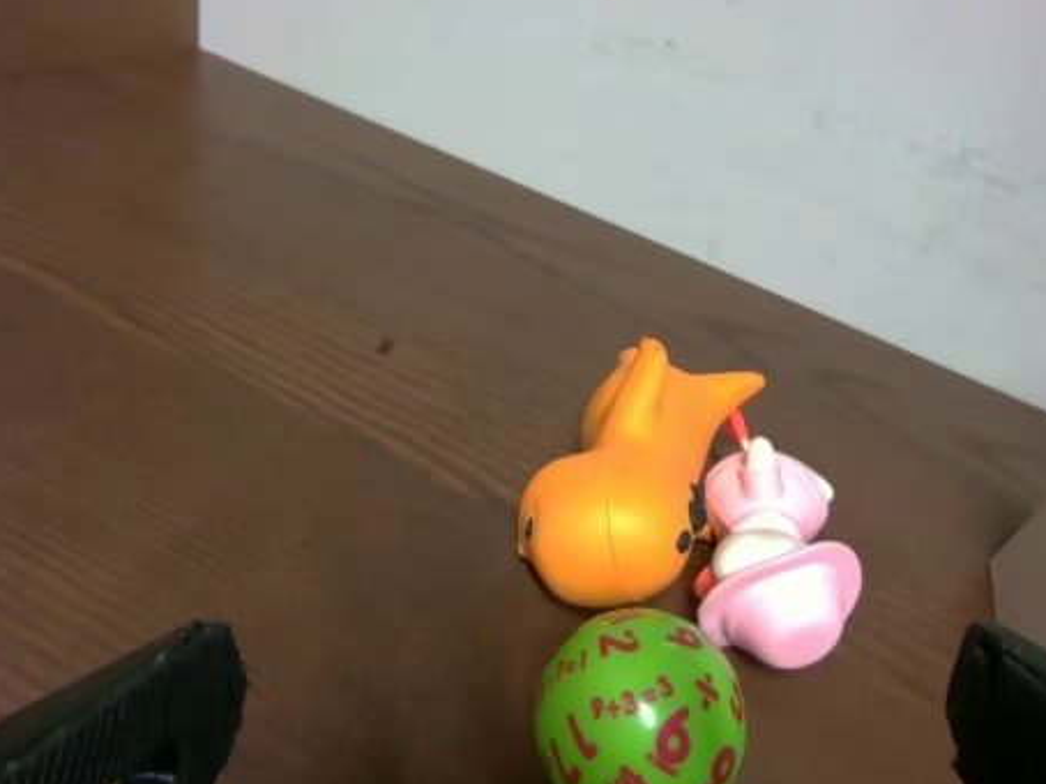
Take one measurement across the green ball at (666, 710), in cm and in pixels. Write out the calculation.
Physical size: about 6.2 cm
Endpoints: (537, 710), (743, 710)
Apparent size = 743 - 537 = 206 px
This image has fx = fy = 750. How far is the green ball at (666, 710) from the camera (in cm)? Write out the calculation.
Depth = focal length * physical size / apparent size = 750 * 6.2 / 206 = 22.6 cm
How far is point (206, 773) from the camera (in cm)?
9.0
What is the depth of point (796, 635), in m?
0.283
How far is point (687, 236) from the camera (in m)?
0.613
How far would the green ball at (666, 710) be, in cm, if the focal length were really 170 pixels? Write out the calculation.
Depth = focal length * physical size / apparent size = 170 * 6.2 / 206 = 5.1 cm
